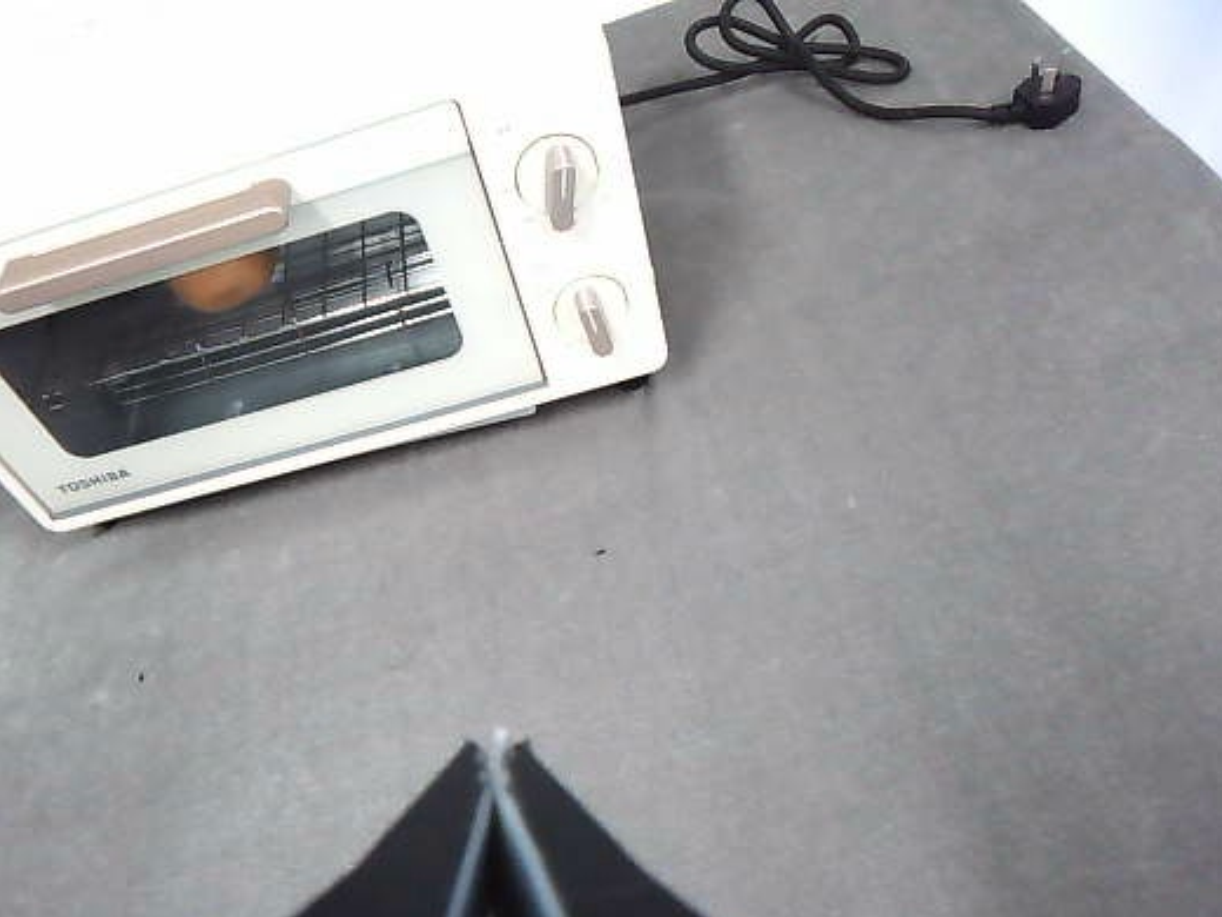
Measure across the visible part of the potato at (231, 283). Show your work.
Actual size ≈ 4.7 cm
Edge pixels: (179, 300), (273, 271)
Apparent size = √((273 - 179)² + (300 - 271)²) = 98 px
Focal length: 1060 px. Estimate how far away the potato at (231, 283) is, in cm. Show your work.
Distance from the camera = focal length × actual size / apparent size = 1060 × 4.7 / 98 = 50.8 cm
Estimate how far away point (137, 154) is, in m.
0.461
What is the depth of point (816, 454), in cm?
52.9
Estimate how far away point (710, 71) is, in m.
0.759
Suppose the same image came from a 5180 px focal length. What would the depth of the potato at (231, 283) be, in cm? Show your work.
Distance from the camera = focal length × actual size / apparent size = 5180 × 4.7 / 98 = 248.4 cm
